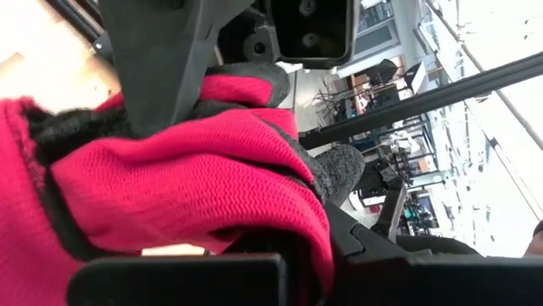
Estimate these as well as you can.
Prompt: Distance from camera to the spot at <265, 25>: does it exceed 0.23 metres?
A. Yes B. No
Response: B.

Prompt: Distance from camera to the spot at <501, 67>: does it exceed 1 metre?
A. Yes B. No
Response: B.

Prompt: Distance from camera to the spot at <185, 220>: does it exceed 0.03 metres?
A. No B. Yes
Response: B.

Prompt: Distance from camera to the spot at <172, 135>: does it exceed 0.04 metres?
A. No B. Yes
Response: B.

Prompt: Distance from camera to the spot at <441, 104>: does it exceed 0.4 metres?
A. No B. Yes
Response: B.

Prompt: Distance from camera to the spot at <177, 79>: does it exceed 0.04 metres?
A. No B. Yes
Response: B.

